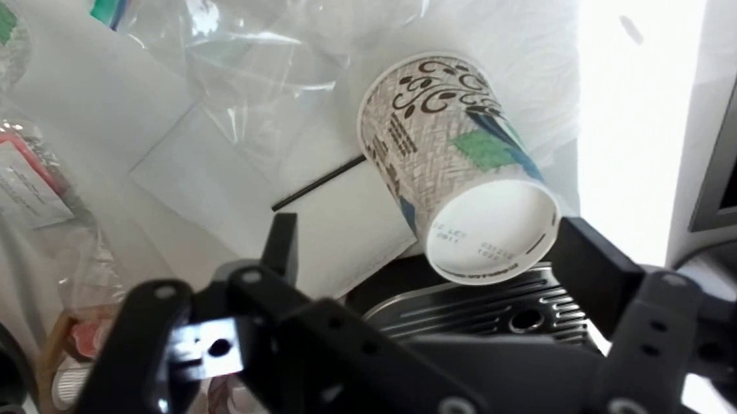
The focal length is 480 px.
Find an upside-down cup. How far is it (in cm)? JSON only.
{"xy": [449, 137], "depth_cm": 22.7}
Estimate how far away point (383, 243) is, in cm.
36.4
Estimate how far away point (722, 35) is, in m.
0.286
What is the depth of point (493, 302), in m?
0.351
